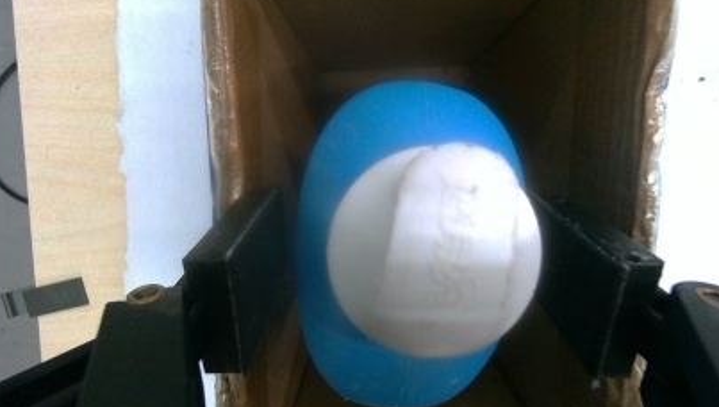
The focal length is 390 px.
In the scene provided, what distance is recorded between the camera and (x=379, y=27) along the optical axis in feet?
0.515

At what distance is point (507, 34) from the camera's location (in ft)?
0.529

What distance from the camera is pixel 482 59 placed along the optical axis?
196 mm

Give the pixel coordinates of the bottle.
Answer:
(411,131)

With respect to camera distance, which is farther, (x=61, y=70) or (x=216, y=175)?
(x=61, y=70)

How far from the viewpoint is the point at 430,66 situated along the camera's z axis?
0.728 feet

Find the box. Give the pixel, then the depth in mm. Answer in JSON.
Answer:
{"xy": [252, 95], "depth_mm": 101}

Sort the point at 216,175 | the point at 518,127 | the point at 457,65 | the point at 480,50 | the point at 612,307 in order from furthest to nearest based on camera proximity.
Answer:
the point at 457,65
the point at 480,50
the point at 518,127
the point at 216,175
the point at 612,307

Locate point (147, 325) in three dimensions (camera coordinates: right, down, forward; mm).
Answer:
(-31, 18, 57)

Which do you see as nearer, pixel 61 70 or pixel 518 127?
pixel 518 127

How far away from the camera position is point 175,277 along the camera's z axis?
26.4 centimetres

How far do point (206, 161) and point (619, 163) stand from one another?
9.05 inches

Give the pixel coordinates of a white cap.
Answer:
(436,256)

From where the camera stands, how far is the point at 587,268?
0.234ft

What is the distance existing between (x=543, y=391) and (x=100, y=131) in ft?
0.983

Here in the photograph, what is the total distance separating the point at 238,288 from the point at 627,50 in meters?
0.098

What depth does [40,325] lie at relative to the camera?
28.3 cm

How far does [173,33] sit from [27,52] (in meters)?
0.111

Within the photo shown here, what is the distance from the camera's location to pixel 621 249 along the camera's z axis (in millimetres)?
68

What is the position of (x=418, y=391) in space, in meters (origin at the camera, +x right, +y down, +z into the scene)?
(0.015, 0.047, 0.096)
